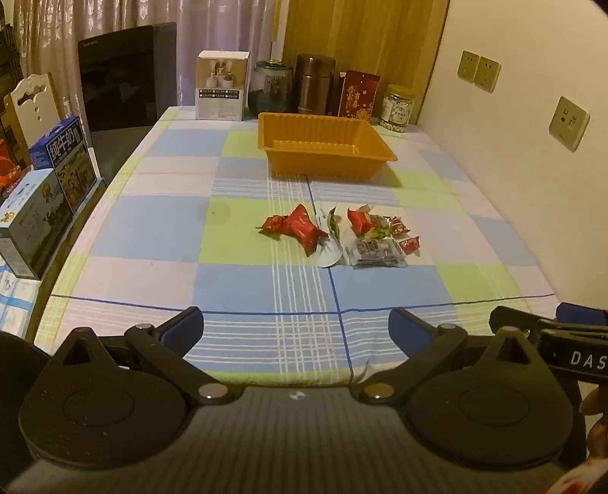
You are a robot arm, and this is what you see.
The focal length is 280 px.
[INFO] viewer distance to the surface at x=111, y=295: 301 millimeters.
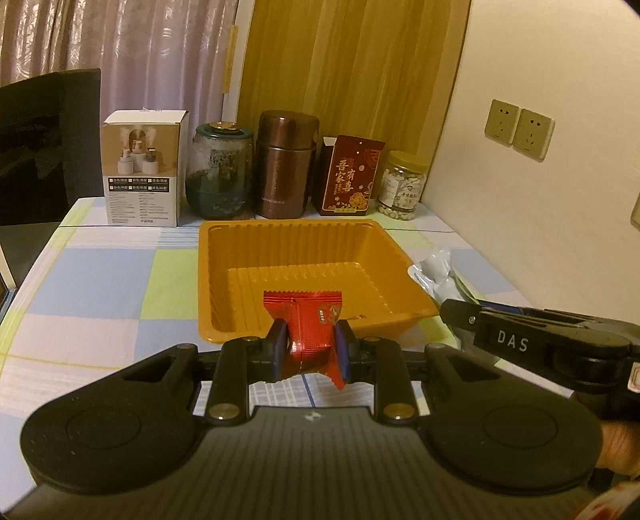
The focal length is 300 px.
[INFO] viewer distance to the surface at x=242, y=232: 410 millimeters.
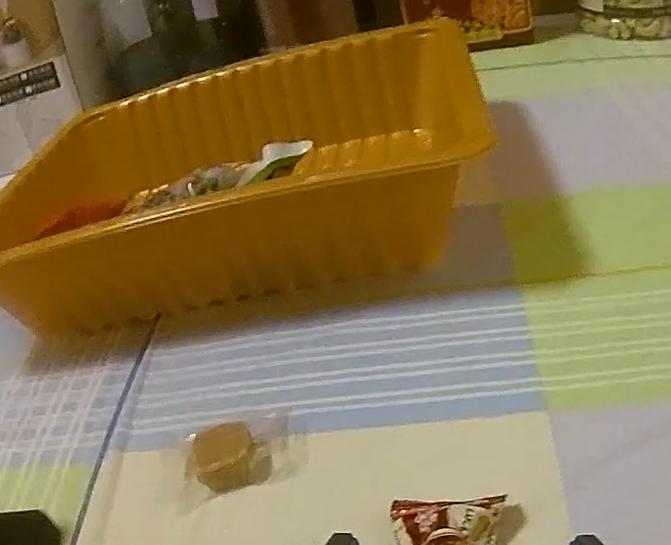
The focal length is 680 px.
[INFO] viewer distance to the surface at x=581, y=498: 187 millimeters.
